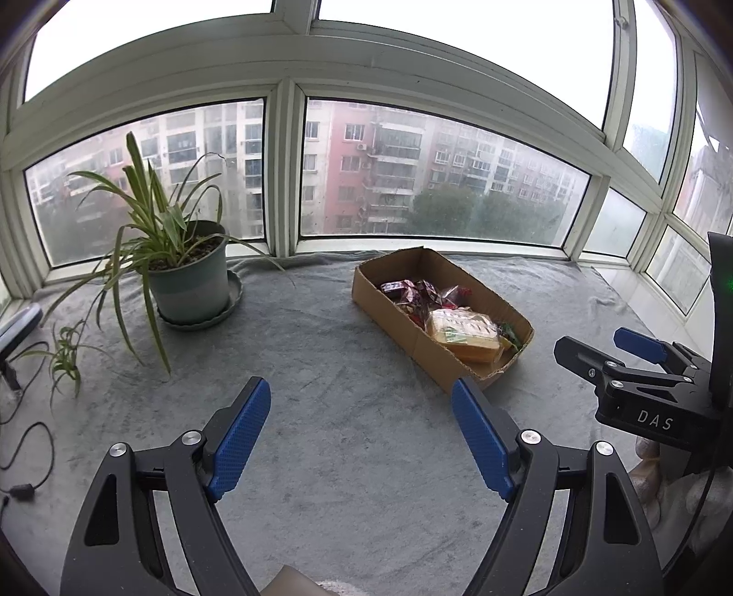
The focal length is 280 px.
The surface at (492, 182) has a depth from the camera of 0.564 meters.
Of the surface at (232, 143) and the surface at (186, 394), the one farther from the camera is the surface at (232, 143).
Depth-wise, the surface at (391, 165) exceeds the potted spider plant seen at (183, 271) by 0.203 meters.
The surface at (446, 237) is at a depth of 0.639 meters.
The distance from the camera to the surface at (354, 344) is 0.387 meters.
Looking through the camera, the shallow cardboard box seen at (398, 316) is about 0.364 meters away.
In the real scene, the shallow cardboard box seen at (398, 316) and the potted spider plant seen at (183, 271) are separated by 0.281 meters, point to point.
The surface at (232, 143) and the surface at (266, 355) sit about 0.361 meters from each other.
